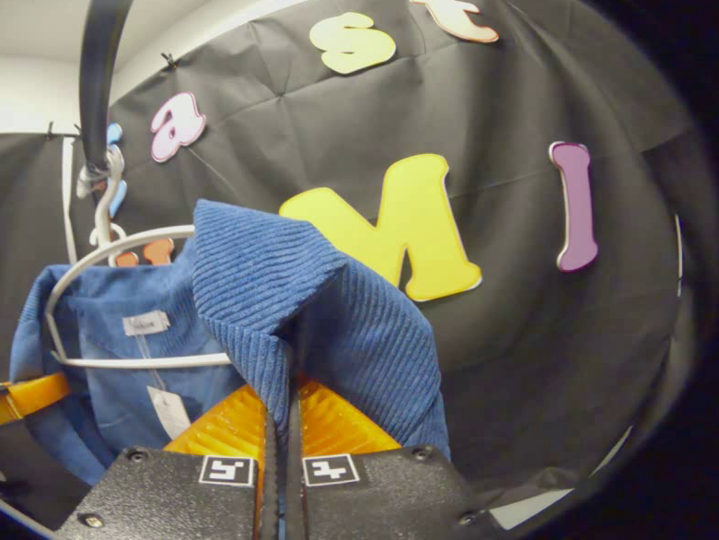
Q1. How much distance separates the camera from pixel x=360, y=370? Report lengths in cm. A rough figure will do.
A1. 14 centimetres

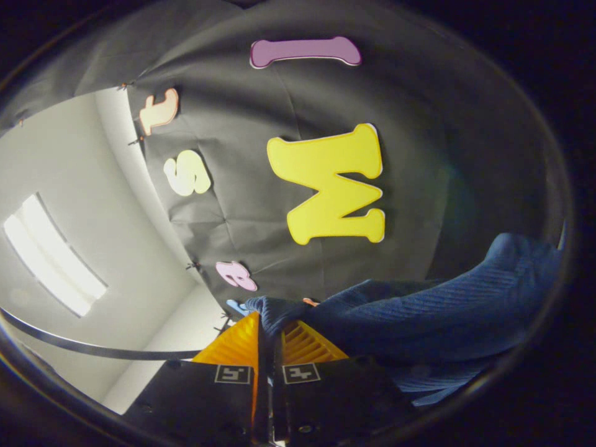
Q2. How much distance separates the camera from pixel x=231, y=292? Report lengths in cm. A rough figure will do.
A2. 95 centimetres

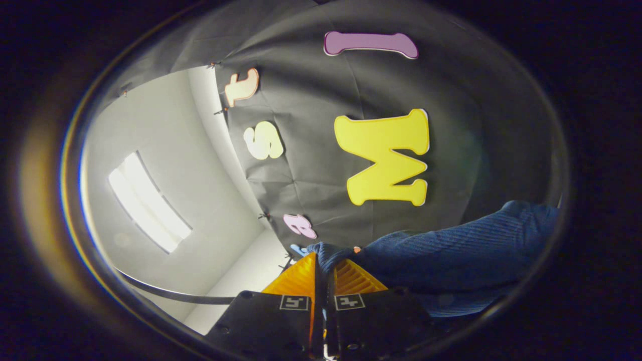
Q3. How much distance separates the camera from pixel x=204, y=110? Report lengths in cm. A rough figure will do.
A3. 133 centimetres

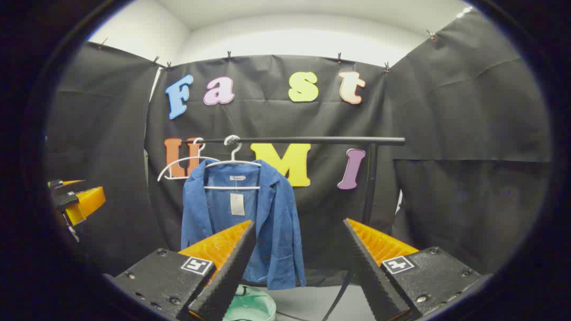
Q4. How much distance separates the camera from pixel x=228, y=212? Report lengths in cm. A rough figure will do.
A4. 59 centimetres

